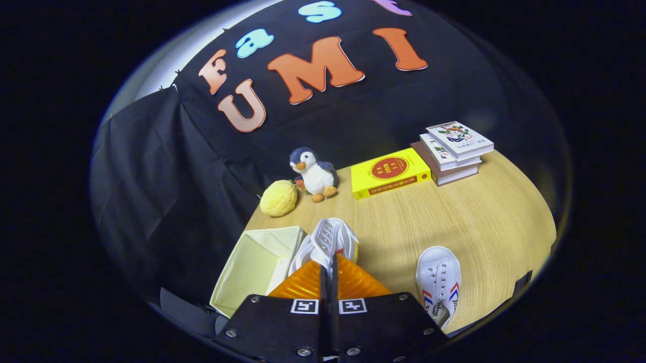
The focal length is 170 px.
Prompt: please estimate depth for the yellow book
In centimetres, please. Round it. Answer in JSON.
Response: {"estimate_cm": 51}

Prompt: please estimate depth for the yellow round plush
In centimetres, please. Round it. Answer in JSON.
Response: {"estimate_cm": 60}

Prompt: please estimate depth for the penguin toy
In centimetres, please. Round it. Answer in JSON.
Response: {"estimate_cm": 59}

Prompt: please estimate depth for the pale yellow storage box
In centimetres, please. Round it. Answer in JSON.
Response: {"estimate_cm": 36}

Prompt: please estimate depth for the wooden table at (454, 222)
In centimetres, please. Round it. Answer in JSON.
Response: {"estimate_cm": 30}

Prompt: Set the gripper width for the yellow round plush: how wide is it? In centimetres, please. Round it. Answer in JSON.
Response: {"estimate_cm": 15}

